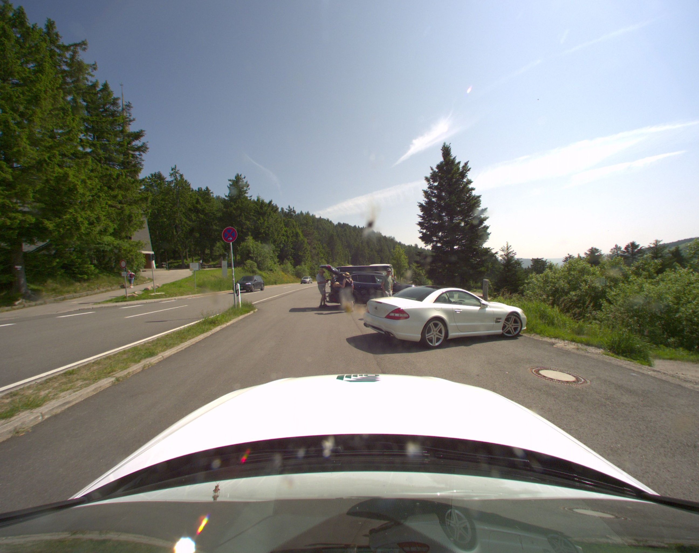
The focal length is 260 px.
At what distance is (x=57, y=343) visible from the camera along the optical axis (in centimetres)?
612

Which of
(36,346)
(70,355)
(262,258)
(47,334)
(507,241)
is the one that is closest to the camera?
(70,355)

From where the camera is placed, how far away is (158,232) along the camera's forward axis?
187 feet

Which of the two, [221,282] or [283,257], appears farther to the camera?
[283,257]

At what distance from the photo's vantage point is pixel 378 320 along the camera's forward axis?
5.82 meters

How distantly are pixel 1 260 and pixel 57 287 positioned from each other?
14.3ft

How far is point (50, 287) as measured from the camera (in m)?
18.8

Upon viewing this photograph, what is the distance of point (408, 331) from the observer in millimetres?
5444

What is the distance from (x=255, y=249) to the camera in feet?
162

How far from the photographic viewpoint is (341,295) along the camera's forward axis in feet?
37.7

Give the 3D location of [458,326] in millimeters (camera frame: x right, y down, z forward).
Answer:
(2367, 1150, 5923)

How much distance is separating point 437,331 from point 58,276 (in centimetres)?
2847

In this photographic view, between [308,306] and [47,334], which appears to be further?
[308,306]

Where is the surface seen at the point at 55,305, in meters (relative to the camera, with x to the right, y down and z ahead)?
(-19.64, 1.99, 17.16)

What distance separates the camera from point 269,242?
2305 inches

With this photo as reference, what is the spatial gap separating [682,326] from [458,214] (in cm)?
1236

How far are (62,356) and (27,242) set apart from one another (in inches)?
744

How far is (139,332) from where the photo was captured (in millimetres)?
7129

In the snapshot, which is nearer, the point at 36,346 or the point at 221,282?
the point at 36,346

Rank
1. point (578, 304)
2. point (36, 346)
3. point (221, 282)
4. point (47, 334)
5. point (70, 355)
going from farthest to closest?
1. point (221, 282)
2. point (578, 304)
3. point (47, 334)
4. point (36, 346)
5. point (70, 355)

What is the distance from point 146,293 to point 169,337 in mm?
19144

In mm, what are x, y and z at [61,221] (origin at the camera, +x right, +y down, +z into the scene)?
(-18292, -3280, 16354)

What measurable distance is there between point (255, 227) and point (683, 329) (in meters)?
60.6
